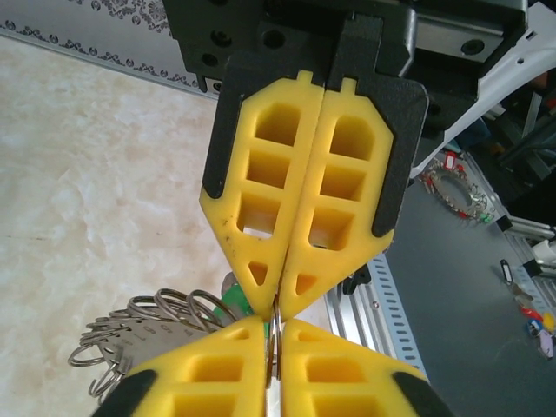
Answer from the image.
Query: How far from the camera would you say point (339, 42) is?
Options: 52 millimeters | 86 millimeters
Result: 86 millimeters
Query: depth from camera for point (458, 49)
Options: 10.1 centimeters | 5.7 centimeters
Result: 10.1 centimeters
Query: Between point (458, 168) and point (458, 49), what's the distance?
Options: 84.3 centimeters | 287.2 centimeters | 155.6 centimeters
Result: 84.3 centimeters
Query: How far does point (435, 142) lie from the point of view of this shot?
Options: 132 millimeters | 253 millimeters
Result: 132 millimeters
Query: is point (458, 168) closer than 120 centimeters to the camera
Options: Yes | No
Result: Yes
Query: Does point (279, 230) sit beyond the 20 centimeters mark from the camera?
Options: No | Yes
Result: No
